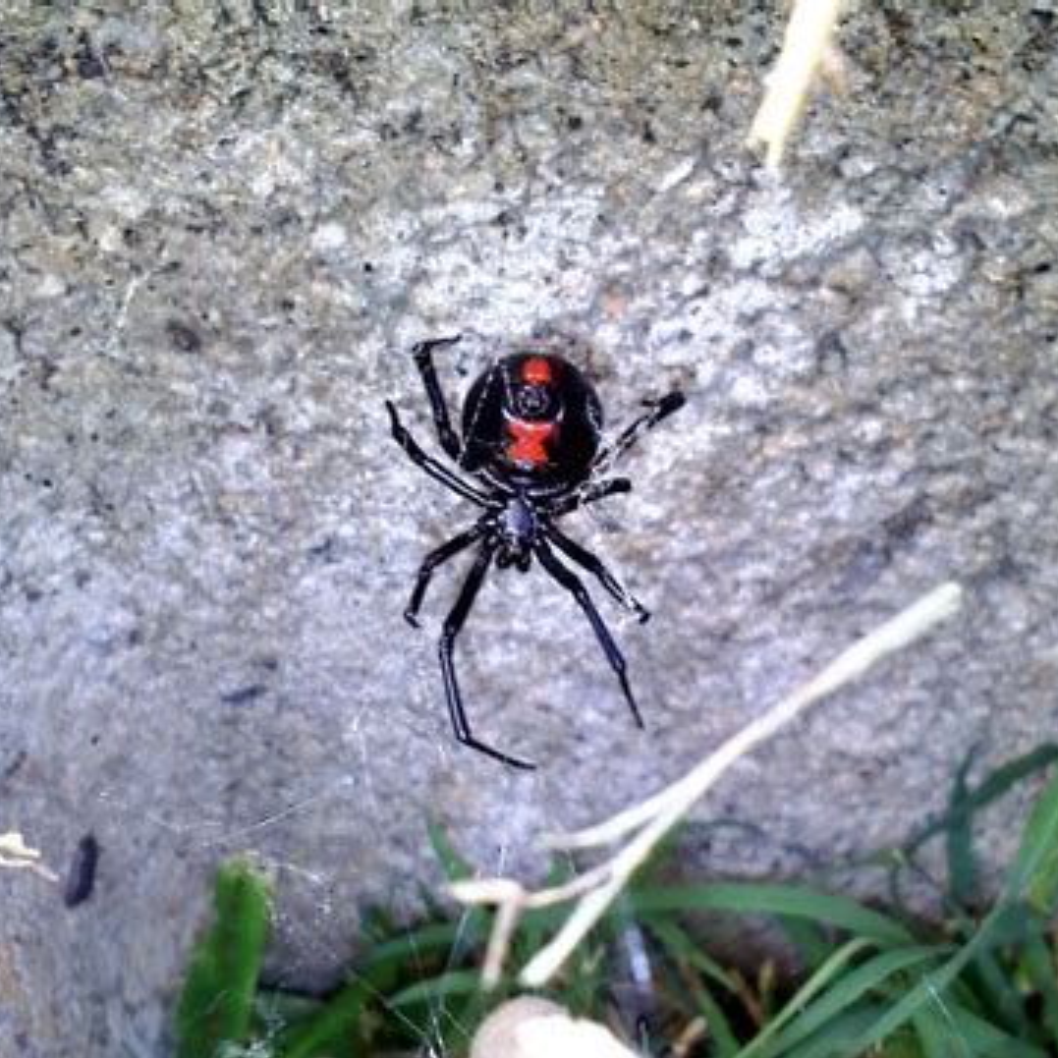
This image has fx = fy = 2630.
Side to side, the width of the black widow spider is about 1.9 cm.
The distance between the lens and the black widow spider is 22.8 cm.
Seen from the camera, the green grass blade at (773,906) lies at a depth of 24.0 cm.
The black widow spider at (523,490) and the green grass blade at (773,906) are 4.5 cm apart.
Side to side, the width of the green grass blade at (773,906) is about 0.3 cm.
